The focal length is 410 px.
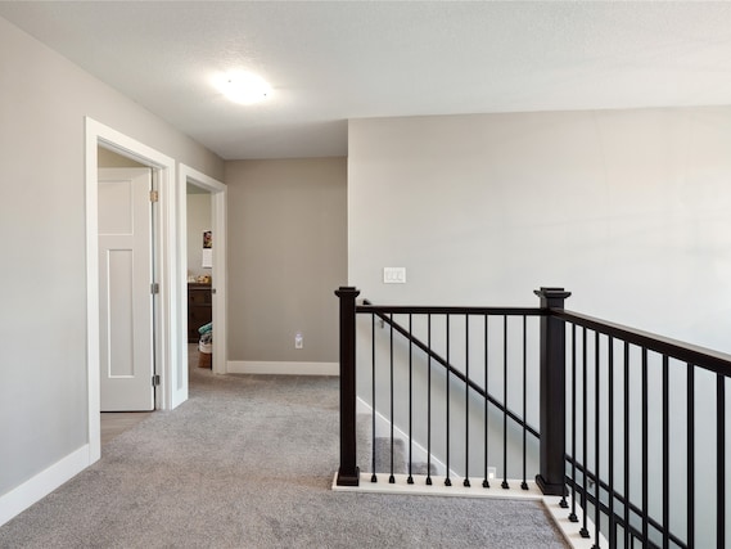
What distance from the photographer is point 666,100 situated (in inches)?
114

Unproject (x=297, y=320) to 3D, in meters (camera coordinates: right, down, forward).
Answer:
(-0.71, 0.48, 4.24)

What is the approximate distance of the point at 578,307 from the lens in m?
3.08

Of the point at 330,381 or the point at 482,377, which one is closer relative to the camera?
the point at 482,377

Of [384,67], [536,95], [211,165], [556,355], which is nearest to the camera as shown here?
[556,355]

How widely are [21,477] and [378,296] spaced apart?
2287 millimetres

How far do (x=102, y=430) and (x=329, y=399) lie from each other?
167cm

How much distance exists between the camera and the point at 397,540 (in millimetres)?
1642

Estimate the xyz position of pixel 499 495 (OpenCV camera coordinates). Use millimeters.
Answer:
(621, 1031, 1939)

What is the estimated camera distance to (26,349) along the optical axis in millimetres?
1826

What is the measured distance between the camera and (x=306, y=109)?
291 cm

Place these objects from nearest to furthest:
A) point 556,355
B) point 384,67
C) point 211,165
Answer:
1. point 556,355
2. point 384,67
3. point 211,165

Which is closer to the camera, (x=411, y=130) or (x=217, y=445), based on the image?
(x=217, y=445)

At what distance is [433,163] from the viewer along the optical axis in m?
3.14

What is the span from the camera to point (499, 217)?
311 centimetres

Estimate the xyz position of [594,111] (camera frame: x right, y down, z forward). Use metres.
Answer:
(1.65, -1.18, 3.04)

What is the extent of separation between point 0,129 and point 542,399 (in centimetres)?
272

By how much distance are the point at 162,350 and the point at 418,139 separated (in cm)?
255

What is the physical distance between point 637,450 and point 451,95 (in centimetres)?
281

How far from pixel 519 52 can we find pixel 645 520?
209cm

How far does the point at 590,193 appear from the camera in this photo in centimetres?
307

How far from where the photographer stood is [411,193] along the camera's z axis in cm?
315

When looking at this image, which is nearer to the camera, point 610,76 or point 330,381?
point 610,76
